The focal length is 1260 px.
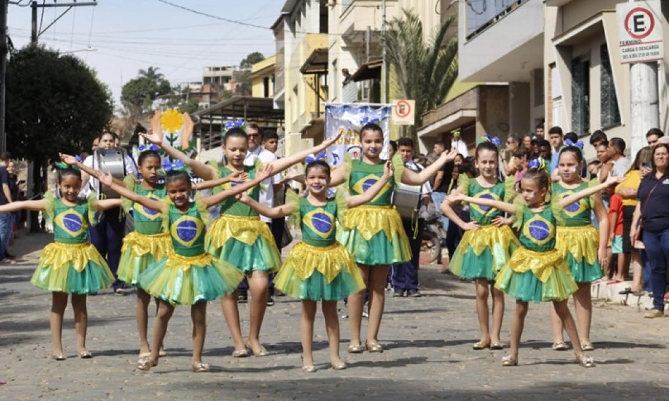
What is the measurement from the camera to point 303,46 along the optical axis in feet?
213

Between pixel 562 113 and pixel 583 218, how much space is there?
49.0 feet

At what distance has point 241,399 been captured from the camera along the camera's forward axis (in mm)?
8227

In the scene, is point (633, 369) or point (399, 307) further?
point (399, 307)

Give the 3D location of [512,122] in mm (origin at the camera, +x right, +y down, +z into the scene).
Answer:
(4873, -2147, 34469)

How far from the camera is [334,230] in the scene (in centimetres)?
1013

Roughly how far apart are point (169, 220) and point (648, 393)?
3855 mm

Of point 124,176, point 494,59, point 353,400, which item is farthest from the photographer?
point 494,59

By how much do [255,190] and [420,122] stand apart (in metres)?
32.1

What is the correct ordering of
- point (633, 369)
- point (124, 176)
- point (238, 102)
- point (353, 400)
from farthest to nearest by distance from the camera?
point (238, 102) > point (124, 176) > point (633, 369) > point (353, 400)

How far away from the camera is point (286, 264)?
32.9 ft

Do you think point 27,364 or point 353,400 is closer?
point 353,400

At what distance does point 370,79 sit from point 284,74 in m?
23.7

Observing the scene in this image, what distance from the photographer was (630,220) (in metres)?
15.8

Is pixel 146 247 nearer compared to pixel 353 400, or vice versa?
pixel 353 400

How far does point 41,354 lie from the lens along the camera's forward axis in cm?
1093

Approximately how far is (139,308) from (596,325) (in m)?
5.37

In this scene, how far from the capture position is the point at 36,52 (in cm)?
4719

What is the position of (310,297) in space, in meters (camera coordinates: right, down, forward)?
(-0.19, 0.75, 9.80)

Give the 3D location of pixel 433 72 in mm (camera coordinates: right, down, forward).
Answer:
(3255, -4219, 41531)

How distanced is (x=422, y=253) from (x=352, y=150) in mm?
5589

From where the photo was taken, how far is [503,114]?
35.3 meters

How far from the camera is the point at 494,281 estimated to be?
11.4 meters
